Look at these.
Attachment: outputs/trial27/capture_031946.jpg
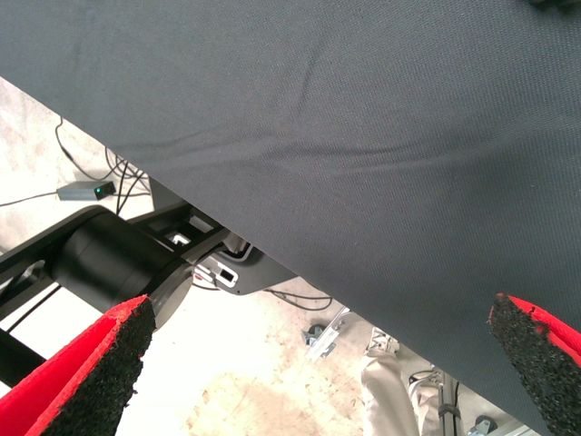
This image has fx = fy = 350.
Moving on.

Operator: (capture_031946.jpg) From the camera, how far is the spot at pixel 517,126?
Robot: Approx. 13.4 cm
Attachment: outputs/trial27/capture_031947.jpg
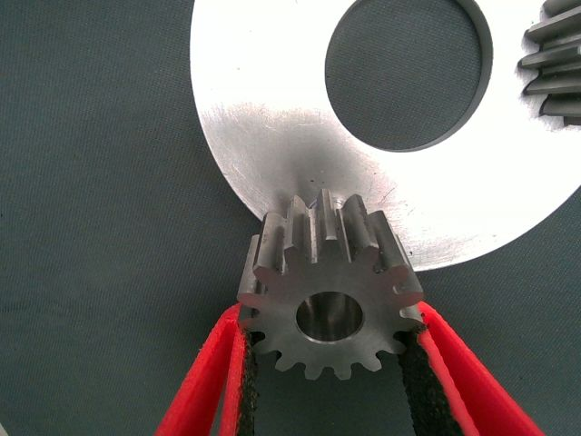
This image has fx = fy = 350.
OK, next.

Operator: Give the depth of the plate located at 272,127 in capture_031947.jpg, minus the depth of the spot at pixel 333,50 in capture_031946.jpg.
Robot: -2.8 cm
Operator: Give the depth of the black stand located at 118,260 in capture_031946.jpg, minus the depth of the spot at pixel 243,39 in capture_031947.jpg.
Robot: 36.0 cm
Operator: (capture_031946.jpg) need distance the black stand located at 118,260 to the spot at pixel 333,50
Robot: Approx. 42.7 cm
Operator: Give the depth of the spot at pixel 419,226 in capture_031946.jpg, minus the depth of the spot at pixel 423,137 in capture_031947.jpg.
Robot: 4.7 cm
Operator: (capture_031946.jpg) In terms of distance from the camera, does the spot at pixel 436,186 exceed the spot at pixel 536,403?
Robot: Yes
